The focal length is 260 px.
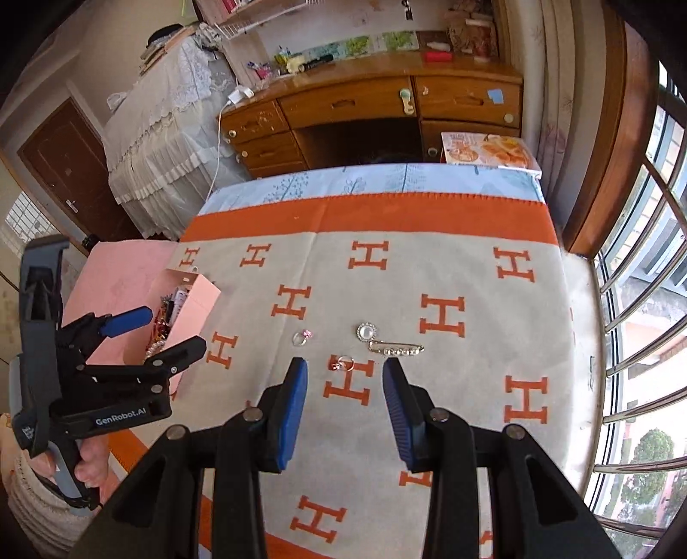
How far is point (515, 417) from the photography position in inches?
7.11

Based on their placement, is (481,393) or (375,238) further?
(375,238)

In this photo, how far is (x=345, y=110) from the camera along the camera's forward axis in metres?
0.74

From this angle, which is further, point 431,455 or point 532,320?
point 532,320

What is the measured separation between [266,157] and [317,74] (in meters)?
0.45

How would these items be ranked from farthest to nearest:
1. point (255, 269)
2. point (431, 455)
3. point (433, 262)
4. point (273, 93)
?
point (273, 93)
point (255, 269)
point (433, 262)
point (431, 455)

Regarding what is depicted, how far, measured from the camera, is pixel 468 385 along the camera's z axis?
21.1 centimetres

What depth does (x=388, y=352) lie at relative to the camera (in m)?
0.25

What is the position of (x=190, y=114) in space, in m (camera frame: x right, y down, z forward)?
(-0.736, -0.868, 0.870)

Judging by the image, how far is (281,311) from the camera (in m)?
0.31

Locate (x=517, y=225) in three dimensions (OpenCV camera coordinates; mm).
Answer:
(221, -91, 274)

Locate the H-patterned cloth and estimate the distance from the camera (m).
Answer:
[430,275], 0.277 m

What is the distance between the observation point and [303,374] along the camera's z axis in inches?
4.33

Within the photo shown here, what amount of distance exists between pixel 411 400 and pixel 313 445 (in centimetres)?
17.9

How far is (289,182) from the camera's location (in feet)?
1.50

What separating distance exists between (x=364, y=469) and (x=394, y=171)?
0.41 meters

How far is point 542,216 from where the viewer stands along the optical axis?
0.882 feet

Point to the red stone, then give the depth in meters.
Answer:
[342, 363], 0.256 meters

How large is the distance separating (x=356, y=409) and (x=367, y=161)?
3.854 ft

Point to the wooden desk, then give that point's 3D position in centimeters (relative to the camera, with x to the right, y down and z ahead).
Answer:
(387, 99), at (13.5, -62.6, 65.9)
